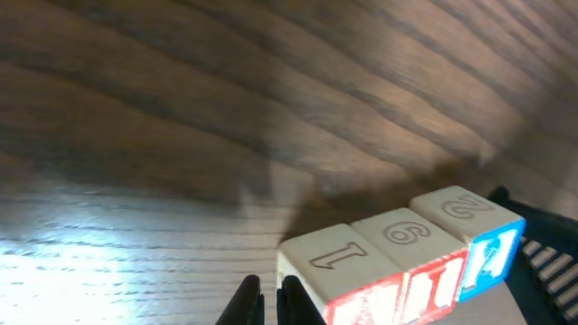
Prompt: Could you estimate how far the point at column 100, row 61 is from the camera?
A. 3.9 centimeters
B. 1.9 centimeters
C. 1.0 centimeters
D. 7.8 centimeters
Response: D.

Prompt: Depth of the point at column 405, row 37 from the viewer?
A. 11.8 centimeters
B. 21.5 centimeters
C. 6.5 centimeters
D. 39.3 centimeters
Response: A.

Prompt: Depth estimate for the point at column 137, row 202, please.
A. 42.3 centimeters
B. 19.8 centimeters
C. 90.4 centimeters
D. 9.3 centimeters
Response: D.

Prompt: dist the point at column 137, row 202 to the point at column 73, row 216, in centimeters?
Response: 1.6 centimeters

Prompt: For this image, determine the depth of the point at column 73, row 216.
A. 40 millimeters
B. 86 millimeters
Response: B.

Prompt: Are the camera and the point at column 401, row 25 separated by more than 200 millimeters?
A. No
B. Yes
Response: A.

